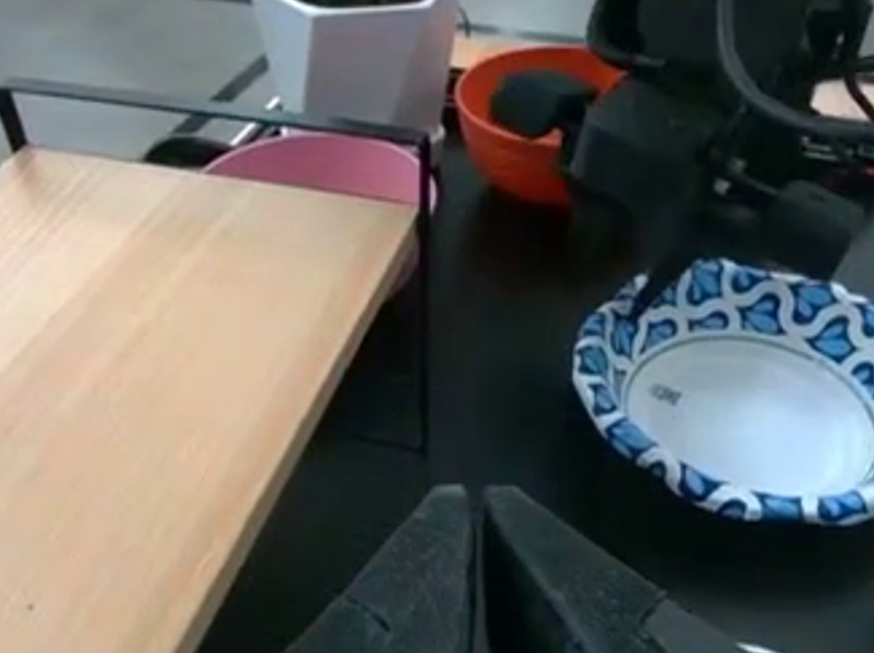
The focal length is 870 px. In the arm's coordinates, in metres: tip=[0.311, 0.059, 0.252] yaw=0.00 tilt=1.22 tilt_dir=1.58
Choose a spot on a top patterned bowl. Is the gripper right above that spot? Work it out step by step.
Top patterned bowl: at (762, 390)
Spot straight below the gripper: below the image
Error right in the image ≈ 0.188 m
Error up in the image ≈ 0.294 m
Image right, in the arm's axes = (cos(yaw), sin(yaw)) = (cos(0.00), sin(0.00)) = (1.000, 0.000)
Image up, in the arm's axes = (-sin(yaw), cos(yaw)) = (0.000, 1.000)
Move = error right × image right + error up × image up = 0.188 × (1.000, 0.000) + 0.294 × (0.000, 1.000) = (0.188, 0.294) m
Target = tip + move = (0.311, 0.059) + (0.188, 0.294) = (0.499, 0.353) m
Distance to move = √(0.188² + 0.294²) = 0.349 m
Lined up (within 0.02 m)? 0.349 ≥ 0.02, so no
